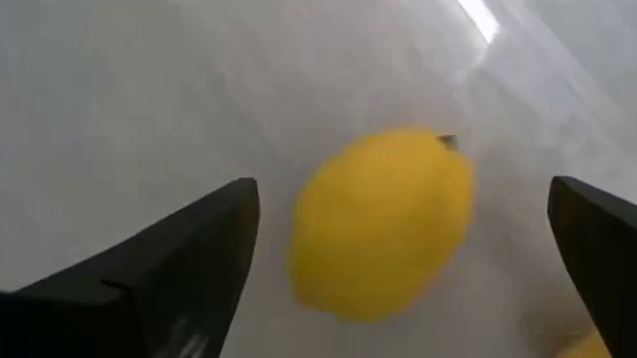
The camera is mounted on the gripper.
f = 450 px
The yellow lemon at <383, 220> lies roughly 1.5 inches from the fingertips.
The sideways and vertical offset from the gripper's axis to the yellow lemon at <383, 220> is 0.2 inches left and 1.0 inches down.
